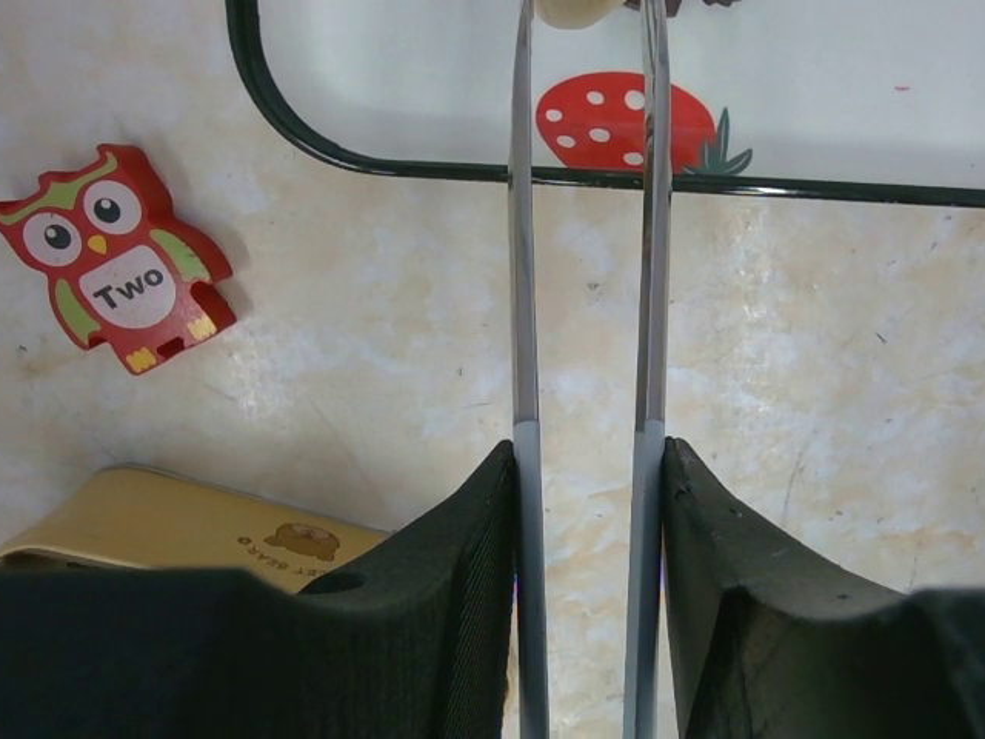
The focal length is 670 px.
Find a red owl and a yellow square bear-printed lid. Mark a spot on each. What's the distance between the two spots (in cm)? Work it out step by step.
Red owl: pixel (134, 268), depth: about 22.5 cm
Yellow square bear-printed lid: pixel (148, 519), depth: about 23.8 cm
Offset in the image plane: about 8.9 cm
Depth offset = 23.8 - 22.5 = 1.3 cm
Distance = sqrt(offset in the image plane^2 + depth offset^2) = sqrt(8.9^2 + 1.3^2) = 9.0 cm
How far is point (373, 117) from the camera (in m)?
0.233
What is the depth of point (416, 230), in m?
0.252
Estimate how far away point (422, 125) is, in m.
0.237
